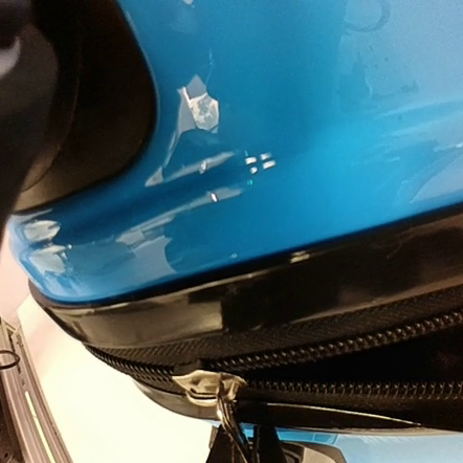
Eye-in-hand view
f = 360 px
To drop the blue shell at (342, 126) out of the shot soonest, which way should the camera pan, left or right? left
If a robot mixed up left and right and fetched what it thought was the right one of the silver slider at (198, 387) and the blue shell at (342, 126) in this image, which would it bring, the silver slider at (198, 387) or the blue shell at (342, 126)? the silver slider
If a flash went off at the camera, which object would its light reach first, the silver slider at (198, 387) or the blue shell at (342, 126)? the blue shell
If you cropped rows off the top of the photo one at a time, which of the silver slider at (198, 387) or the blue shell at (342, 126) would disappear first? the blue shell
